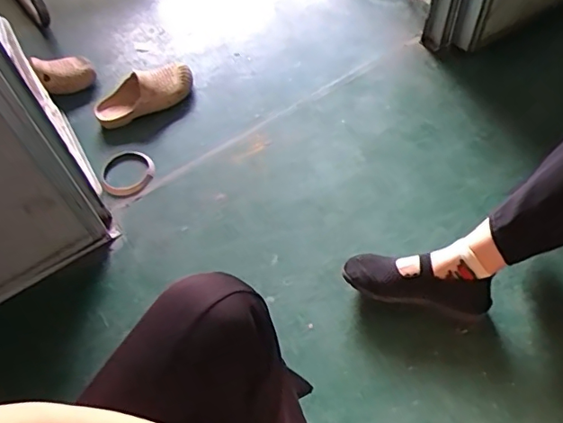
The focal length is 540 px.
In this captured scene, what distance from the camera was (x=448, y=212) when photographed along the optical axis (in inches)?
40.57

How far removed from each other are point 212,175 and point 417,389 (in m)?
0.553

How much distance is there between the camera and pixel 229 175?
1.095 m

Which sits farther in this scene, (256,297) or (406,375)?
(406,375)

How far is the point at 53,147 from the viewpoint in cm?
82.6

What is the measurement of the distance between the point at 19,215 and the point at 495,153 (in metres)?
0.896

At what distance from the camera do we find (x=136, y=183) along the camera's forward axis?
3.624ft

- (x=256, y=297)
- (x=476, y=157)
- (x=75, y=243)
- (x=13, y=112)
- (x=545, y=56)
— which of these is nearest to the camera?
(x=256, y=297)

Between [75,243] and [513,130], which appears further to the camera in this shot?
[513,130]

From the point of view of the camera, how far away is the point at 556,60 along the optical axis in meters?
1.275

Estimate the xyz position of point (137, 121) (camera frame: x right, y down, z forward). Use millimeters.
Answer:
(-297, -186, 1114)

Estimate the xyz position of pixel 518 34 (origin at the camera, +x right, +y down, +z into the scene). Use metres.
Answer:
(0.534, -0.398, 1.222)

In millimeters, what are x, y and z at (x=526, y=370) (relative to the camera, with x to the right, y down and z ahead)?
(405, 262, 896)

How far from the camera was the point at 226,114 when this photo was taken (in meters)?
1.154

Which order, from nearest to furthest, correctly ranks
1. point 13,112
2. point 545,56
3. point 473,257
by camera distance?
point 13,112, point 473,257, point 545,56

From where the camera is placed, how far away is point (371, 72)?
3.906 ft

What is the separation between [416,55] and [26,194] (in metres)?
0.859

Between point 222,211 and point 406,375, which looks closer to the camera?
point 406,375

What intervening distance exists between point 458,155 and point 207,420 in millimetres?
793

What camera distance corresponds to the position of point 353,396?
0.895 meters

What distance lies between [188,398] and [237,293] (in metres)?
0.106

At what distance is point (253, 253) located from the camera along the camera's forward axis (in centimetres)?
102.9

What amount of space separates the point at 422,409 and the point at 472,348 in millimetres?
130
